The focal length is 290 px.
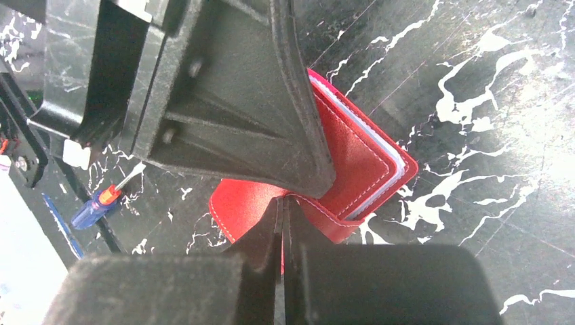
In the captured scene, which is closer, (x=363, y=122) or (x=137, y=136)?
(x=137, y=136)

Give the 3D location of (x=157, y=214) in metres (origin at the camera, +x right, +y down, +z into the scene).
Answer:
(-0.118, 0.045, 0.264)

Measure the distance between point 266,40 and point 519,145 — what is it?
0.378 ft

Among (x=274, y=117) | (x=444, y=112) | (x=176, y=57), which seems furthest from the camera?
(x=444, y=112)

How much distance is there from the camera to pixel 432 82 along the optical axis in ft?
0.440

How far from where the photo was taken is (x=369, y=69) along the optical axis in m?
0.146

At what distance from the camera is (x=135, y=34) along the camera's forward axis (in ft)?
0.258

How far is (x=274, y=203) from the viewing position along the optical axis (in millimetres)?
131

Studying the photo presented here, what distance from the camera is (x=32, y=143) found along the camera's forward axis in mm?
352

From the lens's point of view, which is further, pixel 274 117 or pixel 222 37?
pixel 274 117

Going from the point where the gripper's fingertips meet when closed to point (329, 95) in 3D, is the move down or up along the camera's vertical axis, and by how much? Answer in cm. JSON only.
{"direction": "up", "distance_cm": 5.0}

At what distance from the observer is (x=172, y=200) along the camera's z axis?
9.76 inches

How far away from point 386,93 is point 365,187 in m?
0.049

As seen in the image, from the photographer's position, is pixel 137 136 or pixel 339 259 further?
pixel 137 136

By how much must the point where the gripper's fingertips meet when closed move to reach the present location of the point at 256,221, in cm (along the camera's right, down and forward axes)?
(-1.0, 1.5, 2.3)

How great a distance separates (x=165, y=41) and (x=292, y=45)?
0.111 ft

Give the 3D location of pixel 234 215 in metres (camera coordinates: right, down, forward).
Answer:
(-0.032, 0.030, 0.179)

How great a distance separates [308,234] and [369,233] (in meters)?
0.086

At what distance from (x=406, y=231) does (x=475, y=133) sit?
0.060m

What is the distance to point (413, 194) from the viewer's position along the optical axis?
0.494 ft

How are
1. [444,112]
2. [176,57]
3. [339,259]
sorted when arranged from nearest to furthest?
1. [339,259]
2. [176,57]
3. [444,112]

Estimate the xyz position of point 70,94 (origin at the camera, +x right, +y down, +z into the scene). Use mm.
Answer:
(-55, -18, 74)

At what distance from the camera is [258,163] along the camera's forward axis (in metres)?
0.122

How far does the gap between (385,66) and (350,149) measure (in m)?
0.046

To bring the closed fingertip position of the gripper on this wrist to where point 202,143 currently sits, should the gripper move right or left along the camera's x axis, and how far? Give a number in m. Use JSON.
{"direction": "left", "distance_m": 0.025}

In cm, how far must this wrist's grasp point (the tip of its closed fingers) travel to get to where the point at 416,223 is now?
7.6

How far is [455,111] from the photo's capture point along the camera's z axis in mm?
132
